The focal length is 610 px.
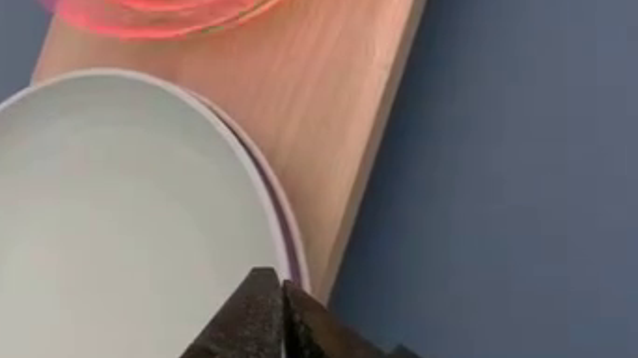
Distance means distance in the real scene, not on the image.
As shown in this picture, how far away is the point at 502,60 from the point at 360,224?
8.5 centimetres

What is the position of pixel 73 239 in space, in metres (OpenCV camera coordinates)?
(-0.103, 0.025, 0.240)

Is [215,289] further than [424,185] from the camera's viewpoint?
No

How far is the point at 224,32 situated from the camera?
0.258 m

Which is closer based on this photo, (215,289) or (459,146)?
(215,289)

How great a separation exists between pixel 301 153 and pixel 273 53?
45mm

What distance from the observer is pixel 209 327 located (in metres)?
0.080

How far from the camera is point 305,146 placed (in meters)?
0.232

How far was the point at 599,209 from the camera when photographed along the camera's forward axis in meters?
0.230

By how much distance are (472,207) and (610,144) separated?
5.1 centimetres

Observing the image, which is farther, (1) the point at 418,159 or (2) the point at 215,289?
(1) the point at 418,159

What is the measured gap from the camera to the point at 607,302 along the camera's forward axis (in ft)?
0.729

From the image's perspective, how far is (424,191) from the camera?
0.254m

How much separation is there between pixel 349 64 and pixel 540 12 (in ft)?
0.261

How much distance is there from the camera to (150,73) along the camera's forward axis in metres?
0.273

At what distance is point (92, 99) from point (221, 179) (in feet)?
0.211

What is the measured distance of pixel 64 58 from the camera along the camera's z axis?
0.988 ft

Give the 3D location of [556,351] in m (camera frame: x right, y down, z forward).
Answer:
(0.080, 0.060, 0.224)

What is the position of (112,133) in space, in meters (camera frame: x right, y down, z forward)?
(-0.080, -0.018, 0.226)

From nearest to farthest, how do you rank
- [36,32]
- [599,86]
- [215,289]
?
[215,289]
[599,86]
[36,32]

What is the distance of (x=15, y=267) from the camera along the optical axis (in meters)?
0.244

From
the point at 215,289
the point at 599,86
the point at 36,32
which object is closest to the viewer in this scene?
the point at 215,289

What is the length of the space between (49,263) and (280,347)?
0.193 meters
